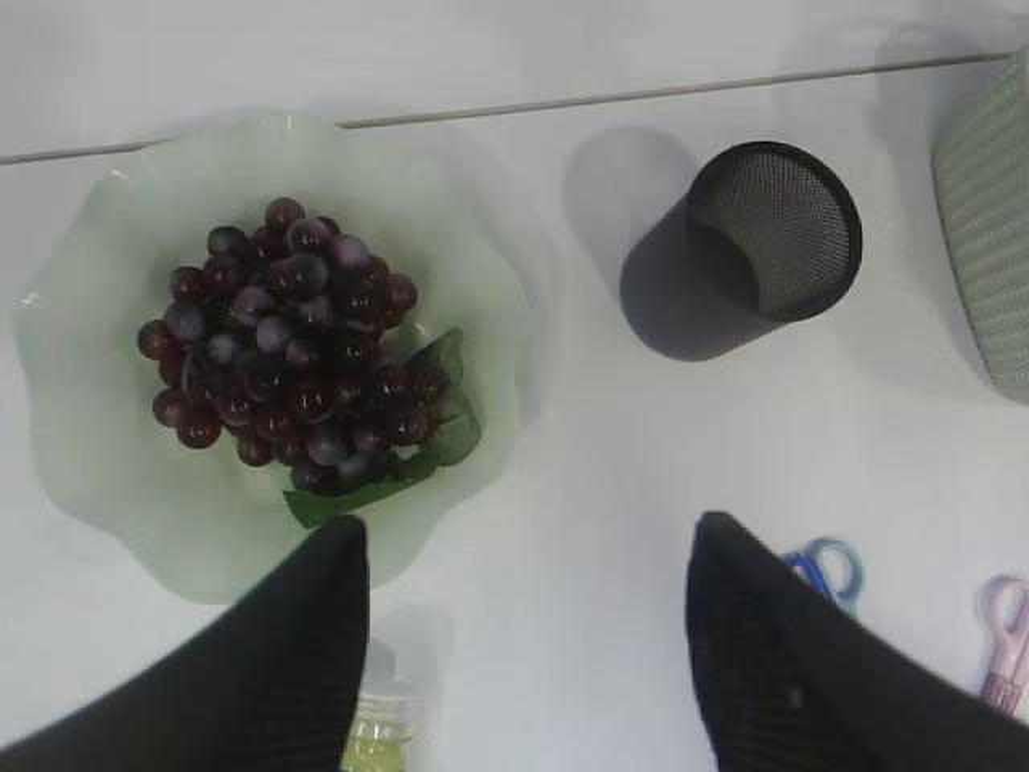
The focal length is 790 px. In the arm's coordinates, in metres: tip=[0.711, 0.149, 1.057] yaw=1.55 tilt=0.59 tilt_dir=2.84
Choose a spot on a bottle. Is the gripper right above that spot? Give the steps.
Bottle: at (380, 732)
Going straight down, the gripper lands at: (426, 532)
Error right in the image ≈ -0.015 m
Error up in the image ≈ -0.083 m
Image right, in the arm's axes = (cos(yaw), sin(yaw)) = (cos(1.55), sin(1.55)) = (0.021, 1.000)
Image up, in the arm's axes = (-sin(yaw), cos(yaw)) = (-1.000, 0.021)
Move = error right × image right + error up × image up = -0.015 × (0.021, 1.000) + (-0.083) × (-1.000, 0.021) = (0.083, -0.017) m
Target = tip + move = (0.711, 0.149) + (0.083, -0.017) = (0.794, 0.132) m
Distance to move = √(0.083² + (-0.017)²) = 0.085 m
Lined up (within 0.02 m)? 0.085 ≥ 0.02, so no
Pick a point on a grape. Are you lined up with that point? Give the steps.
Grape: at (155, 341)
Going straight down, the gripper lands at: (426, 532)
Error right in the image ≈ -0.123 m
Error up in the image ≈ 0.082 m
Image right, in the arm's axes = (cos(yaw), sin(yaw)) = (cos(1.55), sin(1.55)) = (0.021, 1.000)
Image up, in the arm's axes = (-sin(yaw), cos(yaw)) = (-1.000, 0.021)
Move = error right × image right + error up × image up = -0.123 × (0.021, 1.000) + 0.082 × (-1.000, 0.021) = (-0.085, -0.121) m
Target = tip + move = (0.711, 0.149) + (-0.085, -0.121) = (0.626, 0.028) m
Distance to move = √((-0.085)² + (-0.121)²) = 0.148 m
Lined up (within 0.02 m)? 0.148 ≥ 0.02, so no
